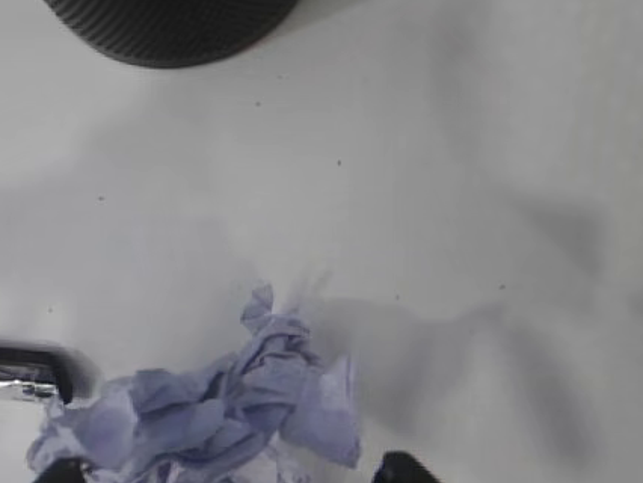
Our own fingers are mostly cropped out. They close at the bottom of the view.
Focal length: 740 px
[INFO] tool tip to the pen holder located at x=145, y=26: 9.8 cm.
